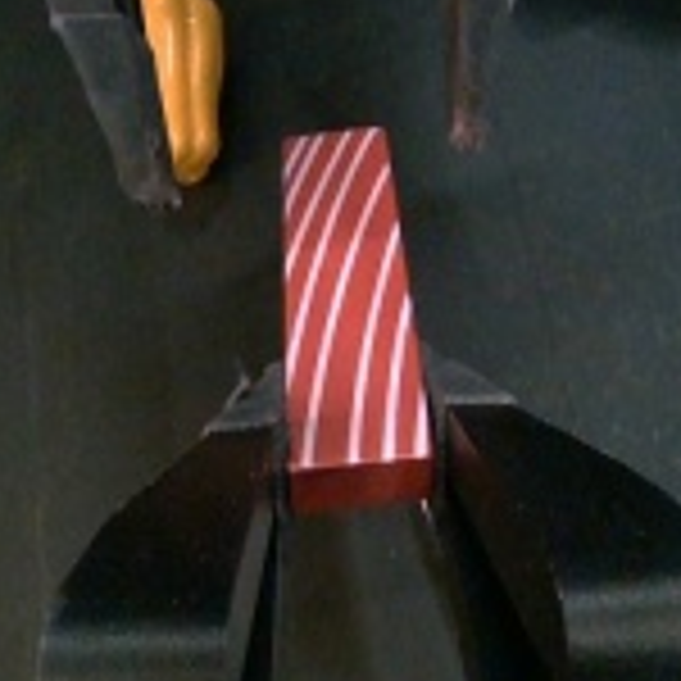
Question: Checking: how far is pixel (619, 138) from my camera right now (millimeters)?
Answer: Around 262 millimeters

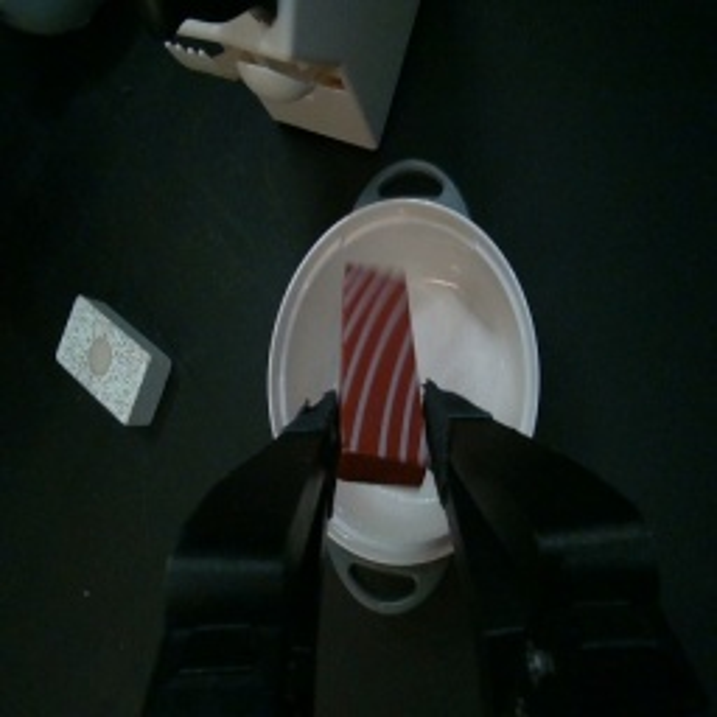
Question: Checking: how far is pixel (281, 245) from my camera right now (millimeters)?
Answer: Around 248 millimeters

